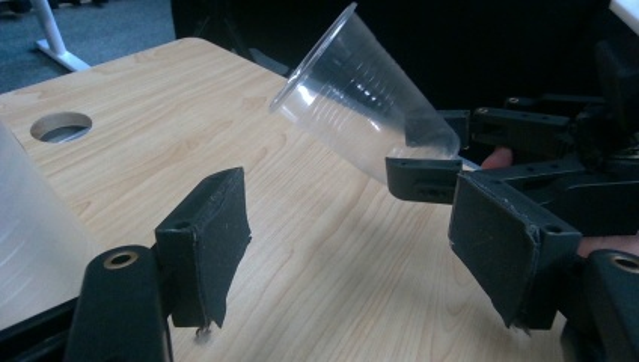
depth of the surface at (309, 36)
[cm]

about 125.7 cm

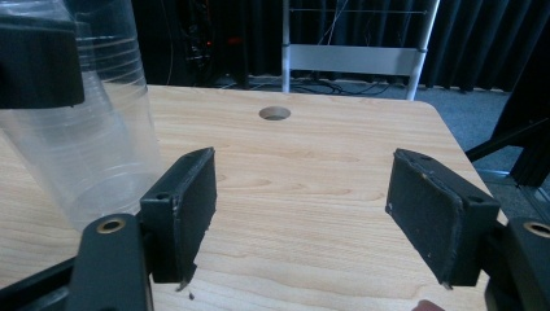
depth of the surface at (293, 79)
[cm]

about 218.9 cm

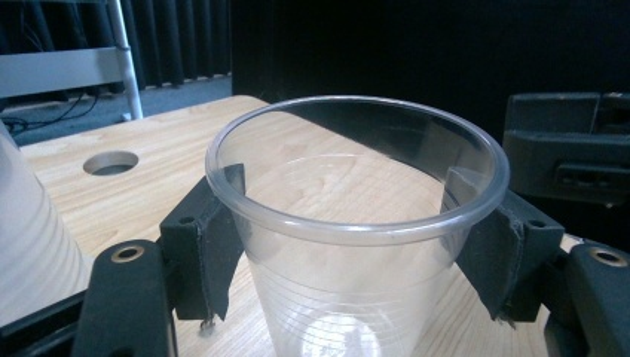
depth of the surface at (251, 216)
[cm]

about 6.3 cm

